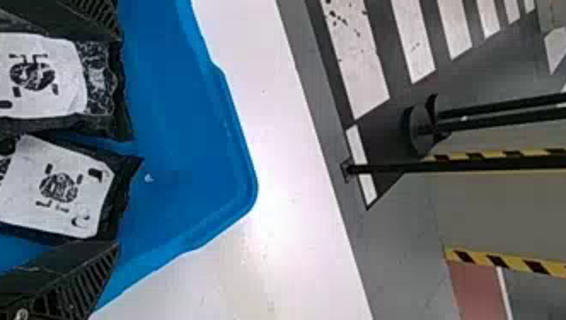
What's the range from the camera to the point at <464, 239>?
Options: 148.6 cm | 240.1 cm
240.1 cm
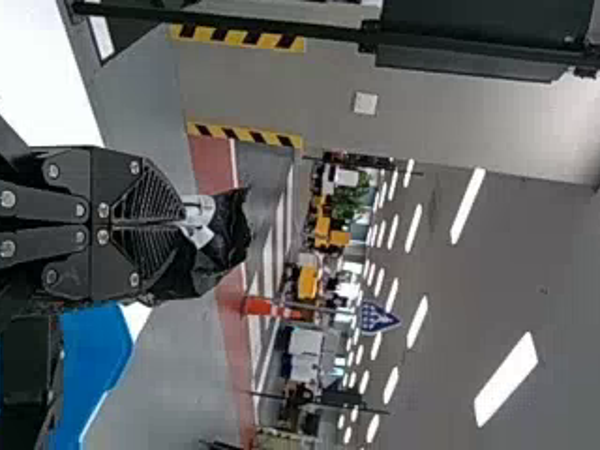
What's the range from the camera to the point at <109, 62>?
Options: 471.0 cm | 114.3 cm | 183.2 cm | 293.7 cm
183.2 cm
